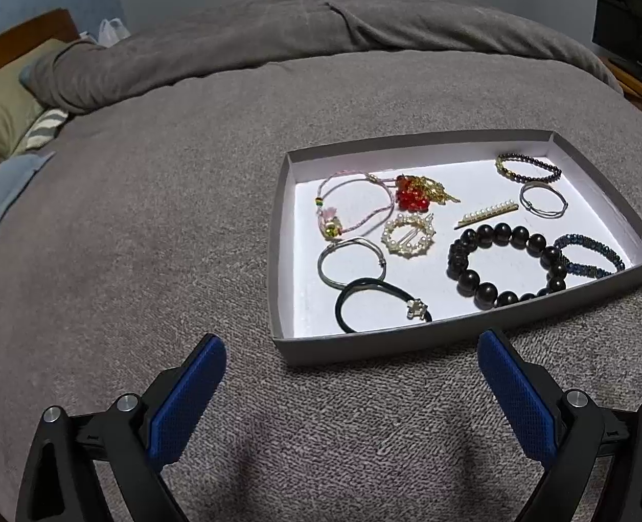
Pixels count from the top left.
What distance is the spot at [363, 414] from the camera at? Use millimeters. A rough figure will do.
=> 153 mm
Say how far the spot at [445, 298] is from the spot at [288, 25]. Use millimeters. A rough figure will do.
=> 726 mm
What is the distance between the camera and the spot at [275, 415]? Use millimeters. A rough figure will do.
=> 160 mm
Compared with the spot at [316, 93], is the spot at [265, 474] closer to the camera?
=> yes
Measure how far the spot at [363, 414] and the spot at [316, 93] are from each other. Use millimeters. A rough figure will do.
=> 458 mm
